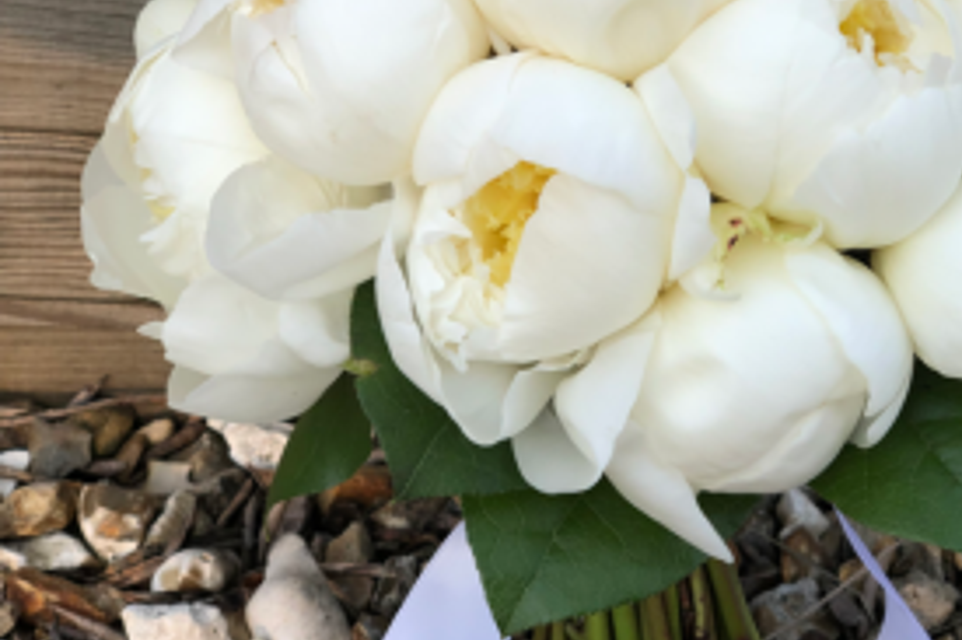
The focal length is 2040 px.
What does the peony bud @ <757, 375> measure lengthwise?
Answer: about 2.9 inches
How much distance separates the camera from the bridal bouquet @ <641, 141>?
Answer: about 17.8 inches
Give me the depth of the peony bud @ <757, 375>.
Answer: about 18.0 inches
